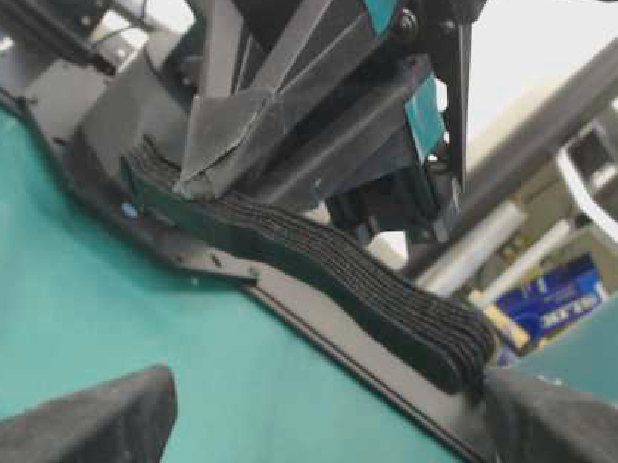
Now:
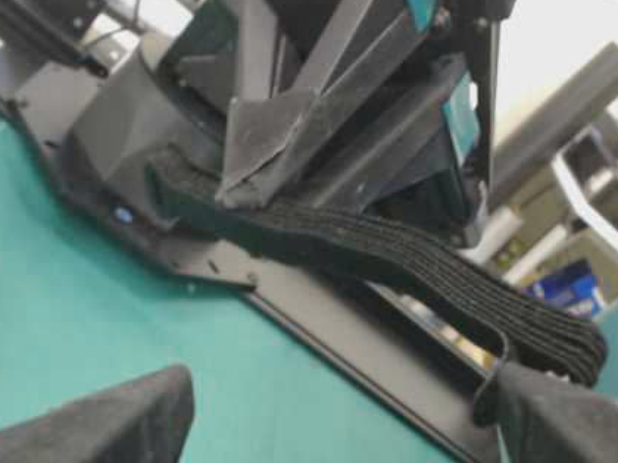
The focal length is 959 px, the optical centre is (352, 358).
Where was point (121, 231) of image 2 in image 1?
[126, 226]
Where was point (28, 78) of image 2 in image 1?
[38, 76]
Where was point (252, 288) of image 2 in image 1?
[254, 282]
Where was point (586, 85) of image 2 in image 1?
[591, 81]
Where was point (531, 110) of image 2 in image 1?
[537, 106]
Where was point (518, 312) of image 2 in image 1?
moved
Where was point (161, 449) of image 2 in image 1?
on the gripper
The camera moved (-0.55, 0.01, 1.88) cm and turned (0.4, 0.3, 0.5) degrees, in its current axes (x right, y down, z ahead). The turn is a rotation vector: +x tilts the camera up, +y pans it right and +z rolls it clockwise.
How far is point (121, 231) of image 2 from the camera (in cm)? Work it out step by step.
Match in image 1: (126, 226)
Lens distortion: small
With the camera's turn undone = (126, 226) rotated by (-0.4, -0.3, -0.5) degrees = (120, 235)
Shift in y = 235 − 231 = 4 px, too small to triangulate
Estimated depth ≈ 58.7 cm
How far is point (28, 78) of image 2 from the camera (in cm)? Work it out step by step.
Match in image 1: (38, 76)
Lens distortion: small
With the camera's turn undone = (38, 76) rotated by (-0.4, -0.3, -0.5) degrees = (31, 86)
Shift in y = 86 − 78 = 8 px, too small to triangulate
Estimated depth ≈ 66.5 cm
